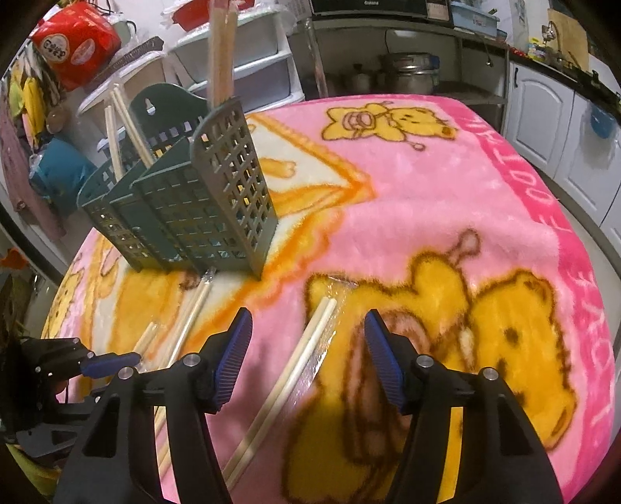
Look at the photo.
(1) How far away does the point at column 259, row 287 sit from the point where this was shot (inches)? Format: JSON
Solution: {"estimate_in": 7.0}
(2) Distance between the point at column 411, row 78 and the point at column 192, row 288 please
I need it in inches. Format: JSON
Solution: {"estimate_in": 37.9}
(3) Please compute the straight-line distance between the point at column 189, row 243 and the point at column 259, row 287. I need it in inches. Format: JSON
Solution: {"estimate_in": 2.5}
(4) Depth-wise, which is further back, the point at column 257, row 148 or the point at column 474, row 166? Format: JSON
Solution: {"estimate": "point at column 257, row 148"}
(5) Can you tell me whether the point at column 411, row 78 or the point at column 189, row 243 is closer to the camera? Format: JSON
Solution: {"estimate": "point at column 189, row 243"}
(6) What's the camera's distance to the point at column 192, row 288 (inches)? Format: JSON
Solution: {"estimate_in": 7.6}
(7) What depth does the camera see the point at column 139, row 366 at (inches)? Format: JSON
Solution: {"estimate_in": 6.0}
